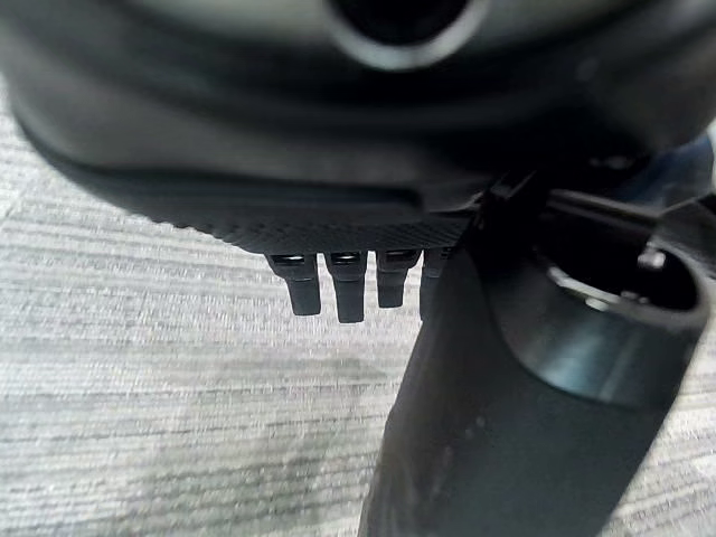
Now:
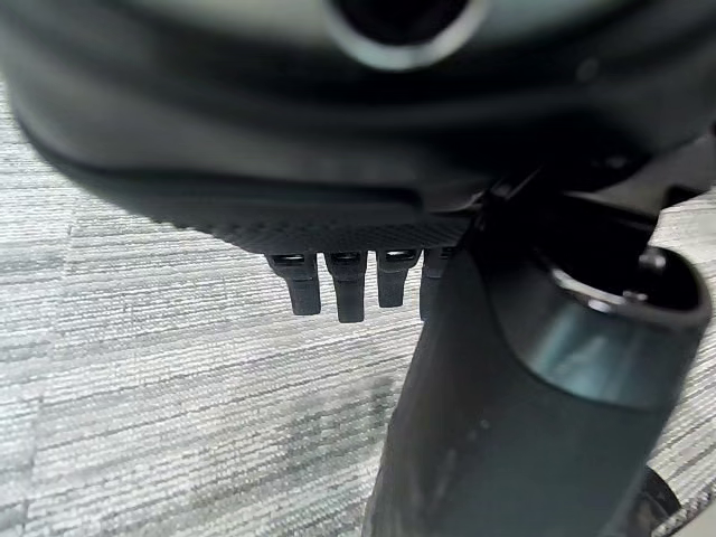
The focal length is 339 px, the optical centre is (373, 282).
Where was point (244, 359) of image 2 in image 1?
[127, 391]
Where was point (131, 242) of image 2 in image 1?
[65, 235]
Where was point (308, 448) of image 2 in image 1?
[155, 515]
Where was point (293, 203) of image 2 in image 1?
on the gripper
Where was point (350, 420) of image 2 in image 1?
[219, 490]
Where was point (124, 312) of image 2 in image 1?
[21, 310]
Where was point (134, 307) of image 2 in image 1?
[34, 306]
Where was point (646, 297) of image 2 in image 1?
on the gripper
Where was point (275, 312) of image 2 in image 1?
[186, 343]
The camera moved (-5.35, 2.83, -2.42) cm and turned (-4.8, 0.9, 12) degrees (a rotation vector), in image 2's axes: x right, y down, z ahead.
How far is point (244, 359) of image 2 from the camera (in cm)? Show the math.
In image 1: (127, 391)
Lens distortion: small
Without the rotation = (127, 391) rotated by (4.8, -0.9, -12) degrees = (151, 410)
Parallax in x = 151 − 244 = -93 px
Pixels from centre = 151 − 373 = -222 px
Depth = (focal length × move right − pixels from centre × move ahead) ÷ parallax = (339 × (-5.35) − (-222) × (-2.42)) ÷ (-93) = (-1813.65 − 537.24) ÷ (-93) = -2350.89 ÷ (-93) = 25.3 cm
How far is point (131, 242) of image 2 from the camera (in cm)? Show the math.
In image 1: (65, 235)
Lens distortion: small
Without the rotation = (65, 235) rotated by (4.8, -0.9, -12) degrees = (47, 273)
Parallax in x = 47 − 131 = -84 px
Pixels from centre = 47 − 373 = -326 px
Depth = (focal length × move right − pixels from centre × move ahead) ÷ parallax = (339 × (-5.35) − (-326) × (-2.42)) ÷ (-84) = (-1813.65 − 788.92) ÷ (-84) = -2602.57 ÷ (-84) = 31.0 cm
